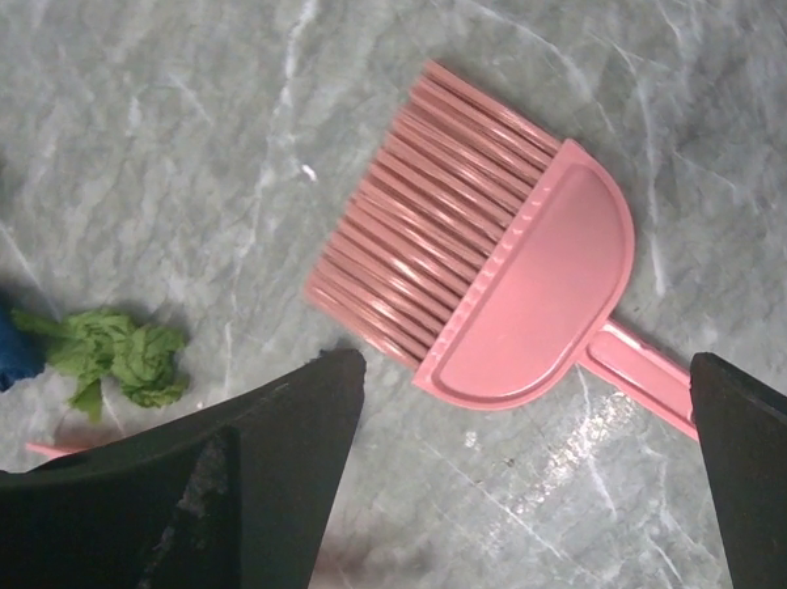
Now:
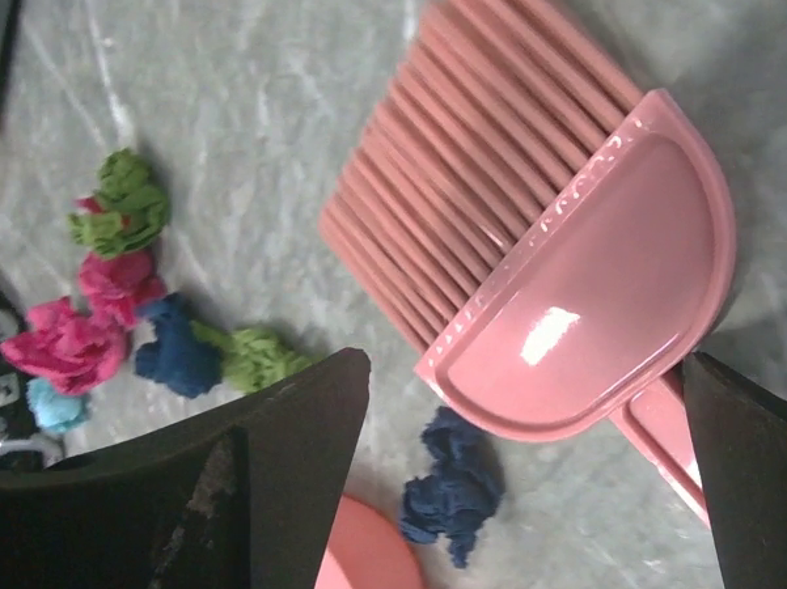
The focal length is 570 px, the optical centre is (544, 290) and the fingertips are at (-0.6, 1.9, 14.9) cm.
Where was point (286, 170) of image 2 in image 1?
[154, 165]
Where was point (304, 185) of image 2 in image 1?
[174, 177]
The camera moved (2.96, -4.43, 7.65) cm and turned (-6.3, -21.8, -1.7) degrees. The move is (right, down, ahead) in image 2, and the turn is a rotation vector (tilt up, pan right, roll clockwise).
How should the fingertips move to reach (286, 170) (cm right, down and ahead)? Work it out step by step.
In image 1: (154, 165)
Lens distortion: small
Corrected for the turn = (154, 165) rotated by (6.3, 21.8, 1.7) degrees = (415, 115)
Disparity in x = 415 - 286 = 129 px
Pixels from centre = 415 - 544 = -129 px
Depth = (focal length · move right - pixels from centre · move ahead) / disparity = (570 · 2.96 - (-129) · 7.65) / 129 = (1687.2 - (-986.85)) / 129 = 2674.05 / 129 = 20.7 cm
Right of the camera = (x - centre x) · depth / focal length = (286 - 544) · 20.7 / 570 = -9.4 cm
Down from the camera = (y - centre y) · depth / focal length = (170 - 290) · 20.7 / 570 = -4.4 cm
Offset = (right, down, depth) - fingertips = (-9.4, -4.4, 20.7) - (-0.6, 1.9, 14.9) = (-8.8, -6.3, 5.8) cm
Between the fingers? no
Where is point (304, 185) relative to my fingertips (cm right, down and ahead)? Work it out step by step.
In image 1: (174, 177)
Lens distortion: small
Corrected for the turn = (174, 177) rotated by (6.3, 21.8, 1.7) degrees = (430, 125)
Disparity in x = 430 - 304 = 126 px
Pixels from centre = 430 - 544 = -114 px
Depth = (focal length · move right - pixels from centre · move ahead) / disparity = (570 · 2.96 - (-114) · 7.65) / 126 = (1687.2 - (-872.1)) / 126 = 2559.3 / 126 = 20.3 cm
Right of the camera = (x - centre x) · depth / focal length = (304 - 544) · 20.3 / 570 = -8.5 cm
Down from the camera = (y - centre y) · depth / focal length = (185 - 290) · 20.3 / 570 = -3.7 cm
Offset = (right, down, depth) - fingertips = (-8.5, -3.7, 20.3) - (-0.6, 1.9, 14.9) = (-7.9, -5.6, 5.4) cm
Between the fingers? no
